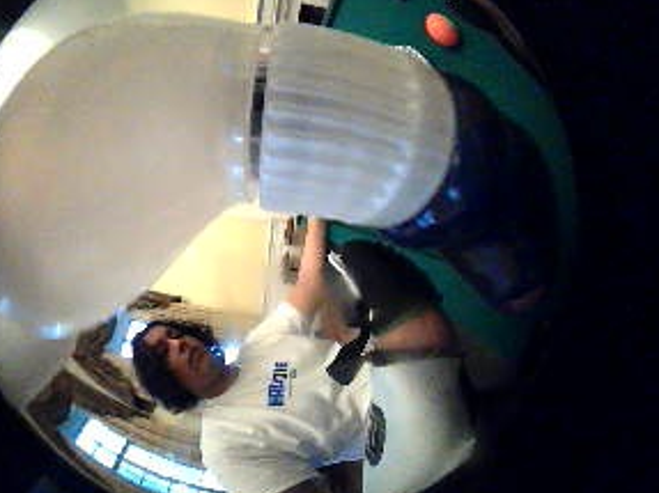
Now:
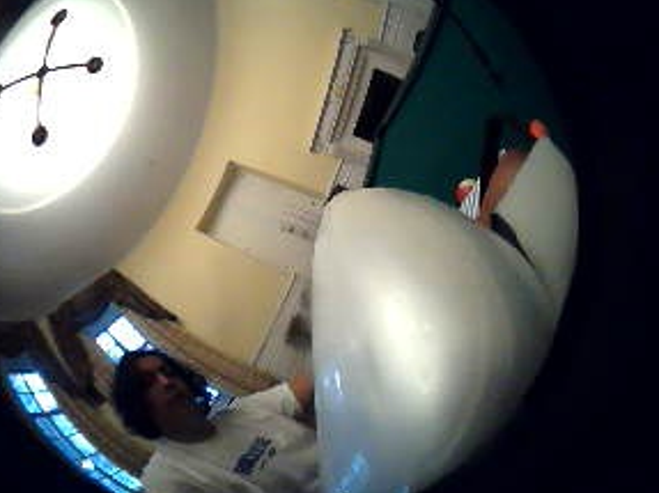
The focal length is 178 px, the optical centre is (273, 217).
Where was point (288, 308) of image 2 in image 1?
[276, 251]
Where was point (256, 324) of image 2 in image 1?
[252, 275]
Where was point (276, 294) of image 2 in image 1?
[261, 242]
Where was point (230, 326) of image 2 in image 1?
[231, 286]
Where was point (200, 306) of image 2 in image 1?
[197, 278]
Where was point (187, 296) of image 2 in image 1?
[182, 275]
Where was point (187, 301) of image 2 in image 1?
[184, 279]
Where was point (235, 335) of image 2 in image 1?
[238, 292]
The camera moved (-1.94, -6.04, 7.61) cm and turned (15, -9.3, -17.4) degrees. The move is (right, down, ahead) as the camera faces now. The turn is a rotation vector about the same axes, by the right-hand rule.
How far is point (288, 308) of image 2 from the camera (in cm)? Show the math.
In image 1: (276, 251)
Lens distortion: too large to triangulate
Estimated depth: about 235.5 cm
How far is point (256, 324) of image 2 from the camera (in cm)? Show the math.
In image 1: (252, 275)
Lens distortion: too large to triangulate
Estimated depth: about 221.9 cm
